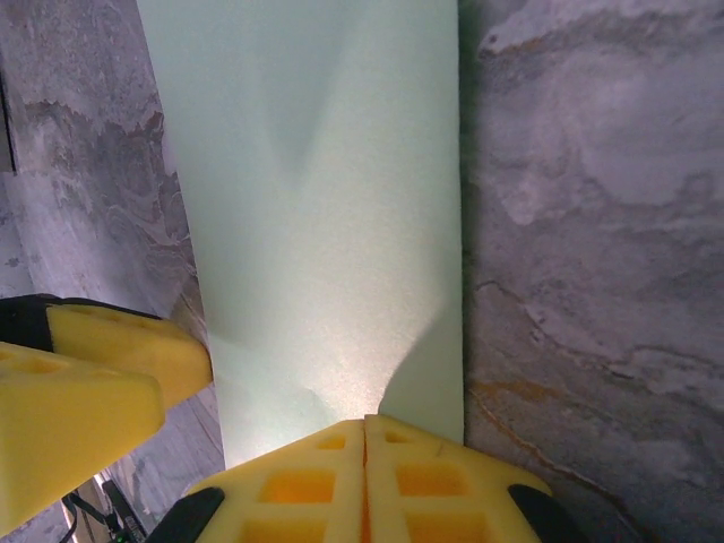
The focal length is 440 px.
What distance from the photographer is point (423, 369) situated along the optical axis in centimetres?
7.9

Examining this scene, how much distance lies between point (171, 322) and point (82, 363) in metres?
0.058

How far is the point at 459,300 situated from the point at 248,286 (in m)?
0.069

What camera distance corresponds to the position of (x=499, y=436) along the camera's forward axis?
7.1 cm

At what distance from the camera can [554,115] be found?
0.173 feet

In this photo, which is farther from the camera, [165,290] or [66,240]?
[66,240]

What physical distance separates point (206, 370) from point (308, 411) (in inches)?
2.37

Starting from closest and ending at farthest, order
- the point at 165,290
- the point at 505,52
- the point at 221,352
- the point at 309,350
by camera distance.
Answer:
the point at 505,52 → the point at 309,350 → the point at 221,352 → the point at 165,290

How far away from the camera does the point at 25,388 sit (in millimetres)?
96

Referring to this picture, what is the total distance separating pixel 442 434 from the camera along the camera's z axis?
0.079 metres

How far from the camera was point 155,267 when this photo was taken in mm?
177

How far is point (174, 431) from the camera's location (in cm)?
21.8

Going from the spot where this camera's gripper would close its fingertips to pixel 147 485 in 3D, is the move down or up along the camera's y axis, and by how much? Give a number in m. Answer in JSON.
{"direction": "down", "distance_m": 0.117}

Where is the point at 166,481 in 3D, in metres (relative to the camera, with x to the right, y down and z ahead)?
(-0.118, 0.125, 0.262)

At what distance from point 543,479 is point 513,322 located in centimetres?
2.5

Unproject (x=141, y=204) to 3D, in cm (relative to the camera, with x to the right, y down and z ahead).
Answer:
(-8.6, -2.6, 17.1)

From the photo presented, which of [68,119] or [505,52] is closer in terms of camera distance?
[505,52]

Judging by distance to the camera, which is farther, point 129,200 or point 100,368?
point 129,200

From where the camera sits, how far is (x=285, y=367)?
0.380 feet

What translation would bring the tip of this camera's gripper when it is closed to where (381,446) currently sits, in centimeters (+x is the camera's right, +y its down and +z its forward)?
(0.2, -0.5, -1.7)

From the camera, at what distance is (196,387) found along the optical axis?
0.517 ft

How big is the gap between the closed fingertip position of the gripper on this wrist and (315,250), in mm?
42

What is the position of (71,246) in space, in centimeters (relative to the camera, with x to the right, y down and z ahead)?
(-19.9, -1.8, 29.8)

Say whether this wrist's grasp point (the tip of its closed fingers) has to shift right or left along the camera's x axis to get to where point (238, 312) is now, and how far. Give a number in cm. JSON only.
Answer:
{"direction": "left", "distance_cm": 3.8}

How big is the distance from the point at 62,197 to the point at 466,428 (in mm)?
303

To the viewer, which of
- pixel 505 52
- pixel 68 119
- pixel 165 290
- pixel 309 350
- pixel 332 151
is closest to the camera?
pixel 505 52

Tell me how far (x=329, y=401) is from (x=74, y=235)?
10.23 inches
